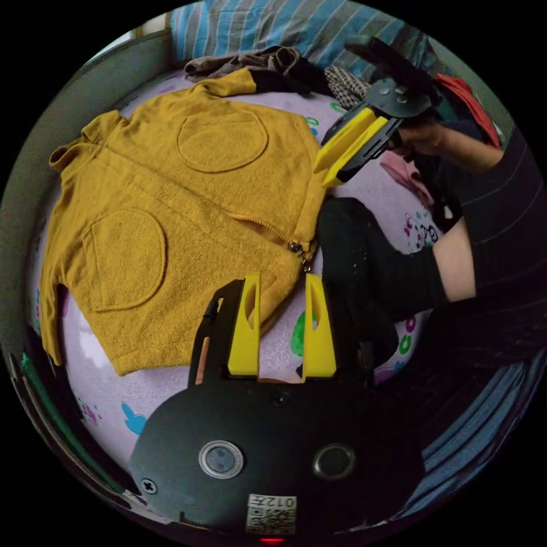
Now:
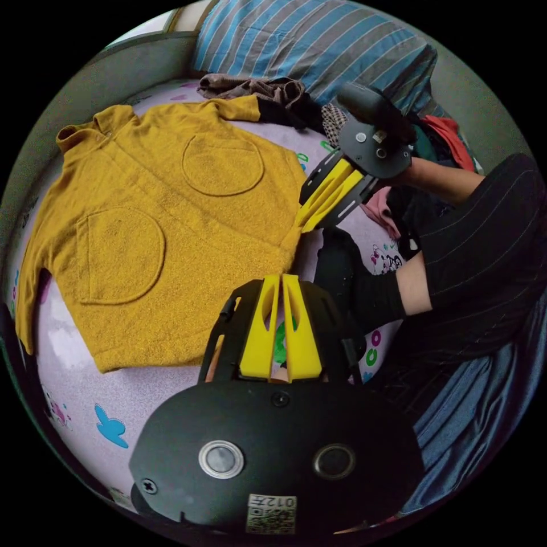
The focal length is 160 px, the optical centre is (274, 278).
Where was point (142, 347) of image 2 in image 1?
[158, 350]
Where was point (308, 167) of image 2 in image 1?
[320, 131]
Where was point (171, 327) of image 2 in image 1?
[184, 329]
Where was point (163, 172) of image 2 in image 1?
[160, 161]
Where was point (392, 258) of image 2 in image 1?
[427, 228]
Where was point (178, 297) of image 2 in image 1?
[187, 295]
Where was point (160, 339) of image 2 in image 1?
[175, 340]
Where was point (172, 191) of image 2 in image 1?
[168, 182]
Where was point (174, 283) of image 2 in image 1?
[181, 280]
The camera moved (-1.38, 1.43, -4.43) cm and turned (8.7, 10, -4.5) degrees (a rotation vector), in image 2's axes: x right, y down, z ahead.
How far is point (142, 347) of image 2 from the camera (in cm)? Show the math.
Match in image 1: (158, 350)
Lens distortion: too large to triangulate
Depth by eye ≈ 18.4 cm
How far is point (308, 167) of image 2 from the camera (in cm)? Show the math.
Match in image 1: (320, 131)
Lens distortion: too large to triangulate
Depth by eye ≈ 44.3 cm
